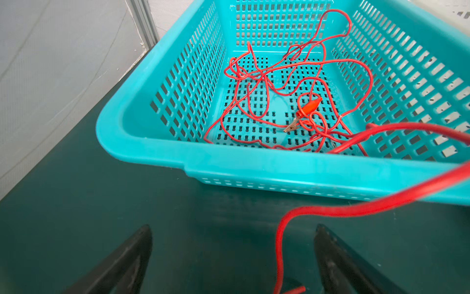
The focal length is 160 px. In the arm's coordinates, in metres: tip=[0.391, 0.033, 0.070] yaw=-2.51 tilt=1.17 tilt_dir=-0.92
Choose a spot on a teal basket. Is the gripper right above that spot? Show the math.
Teal basket: at (254, 165)
Where the gripper would land: (234, 254)
Error right in the image ≈ 0.012 m
Error up in the image ≈ 0.017 m
Image right, in the arm's axes = (cos(yaw), sin(yaw)) = (cos(-2.51), sin(-2.51)) = (-0.807, -0.590)
Image up, in the arm's axes = (-sin(yaw), cos(yaw)) = (0.590, -0.807)
Move = error right × image right + error up × image up = 0.012 × (-0.807, -0.590) + 0.017 × (0.590, -0.807) = (0.000, -0.021) m
New position = tip + move = (0.391, 0.033) + (0.000, -0.021) = (0.391, 0.012) m
Length of the move = √(0.000² + (-0.021)²) = 0.021 m
Lined up (within 0.02 m)? 0.021 ≥ 0.02, so no
